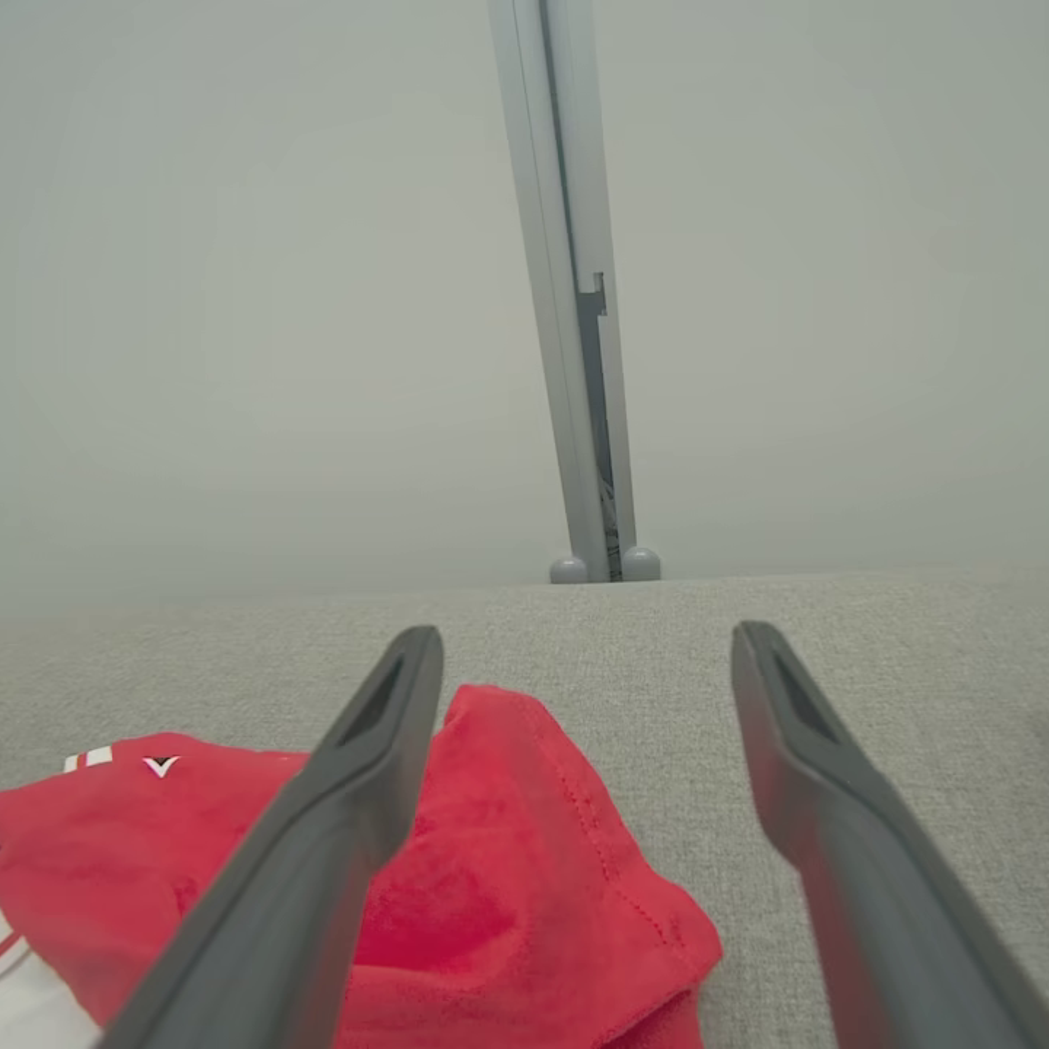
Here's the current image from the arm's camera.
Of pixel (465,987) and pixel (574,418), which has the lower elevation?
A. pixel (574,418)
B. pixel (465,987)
A. pixel (574,418)
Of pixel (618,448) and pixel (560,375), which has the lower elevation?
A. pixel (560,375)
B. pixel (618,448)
B. pixel (618,448)
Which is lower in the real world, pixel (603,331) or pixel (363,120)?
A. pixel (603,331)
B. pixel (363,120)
A. pixel (603,331)
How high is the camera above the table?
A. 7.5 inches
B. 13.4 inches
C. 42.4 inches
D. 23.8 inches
A. 7.5 inches
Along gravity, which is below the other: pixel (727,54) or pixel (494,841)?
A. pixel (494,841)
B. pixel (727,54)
A. pixel (494,841)
